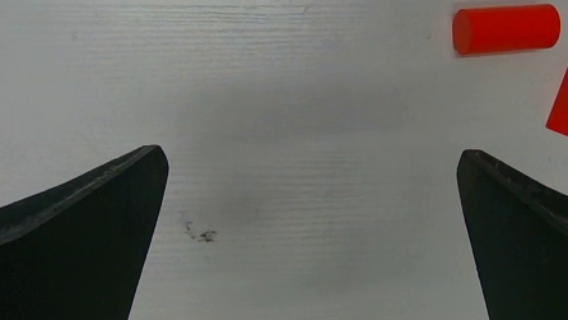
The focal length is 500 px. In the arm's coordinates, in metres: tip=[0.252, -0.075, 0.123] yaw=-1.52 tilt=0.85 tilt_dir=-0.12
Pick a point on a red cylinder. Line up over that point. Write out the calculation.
Red cylinder: at (517, 27)
Where the gripper would land: (278, 125)
Offset right in the picture ≈ 0.119 m
Offset up in the picture ≈ 0.050 m
Picture right, in the arm's axes = (cos(yaw), sin(yaw)) = (cos(-1.52), sin(-1.52)) = (0.051, -0.999)
Picture up, in the arm's axes = (-sin(yaw), cos(yaw)) = (0.999, 0.051)
Move = offset right × picture right + offset up × picture up = 0.119 × (0.051, -0.999) + 0.050 × (0.999, 0.051) = (0.056, -0.116) m
New position = tip + move = (0.252, -0.075) + (0.056, -0.116) = (0.308, -0.191) m
Distance to move = √(0.056² + (-0.116)²) = 0.129 m
Lined up already (within 0.02 m)? 0.129 ≥ 0.02, so no
